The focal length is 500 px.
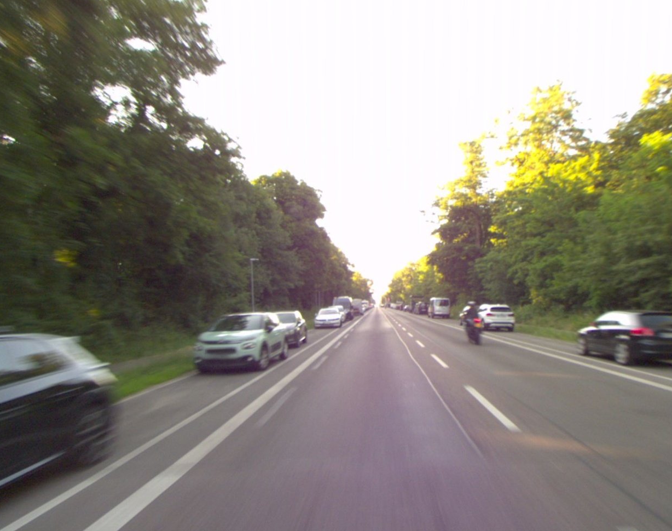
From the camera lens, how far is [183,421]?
7.73 metres

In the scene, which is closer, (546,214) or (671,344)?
(671,344)

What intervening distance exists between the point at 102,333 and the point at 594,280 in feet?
79.0

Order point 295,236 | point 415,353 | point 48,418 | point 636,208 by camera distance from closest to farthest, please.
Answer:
point 48,418 → point 415,353 → point 636,208 → point 295,236

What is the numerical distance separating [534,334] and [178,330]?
1913cm

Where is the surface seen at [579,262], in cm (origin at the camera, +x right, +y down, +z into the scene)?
(1502, -18, 2944)

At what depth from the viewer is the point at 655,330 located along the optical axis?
11.2 m

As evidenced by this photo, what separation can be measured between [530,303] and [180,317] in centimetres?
3183

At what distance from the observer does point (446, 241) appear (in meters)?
67.7

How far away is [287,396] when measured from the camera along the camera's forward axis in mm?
9329

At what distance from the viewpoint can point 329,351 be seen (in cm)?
1782

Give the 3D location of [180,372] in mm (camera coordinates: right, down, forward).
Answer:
(-4124, 2898, 13589)

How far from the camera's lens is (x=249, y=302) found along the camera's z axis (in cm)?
4096

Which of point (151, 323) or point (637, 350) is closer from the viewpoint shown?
point (637, 350)

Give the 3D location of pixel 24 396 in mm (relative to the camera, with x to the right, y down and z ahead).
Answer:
(-2851, 1223, 4771)

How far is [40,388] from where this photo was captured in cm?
516

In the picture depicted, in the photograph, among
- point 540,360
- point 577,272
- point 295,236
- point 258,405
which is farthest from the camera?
point 295,236

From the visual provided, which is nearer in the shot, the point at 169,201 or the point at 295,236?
the point at 169,201

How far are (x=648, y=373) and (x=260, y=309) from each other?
3389cm

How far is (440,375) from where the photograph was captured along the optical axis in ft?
36.7

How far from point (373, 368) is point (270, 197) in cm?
5107

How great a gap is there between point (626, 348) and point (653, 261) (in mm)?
11440

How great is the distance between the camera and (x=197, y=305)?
26.8 m
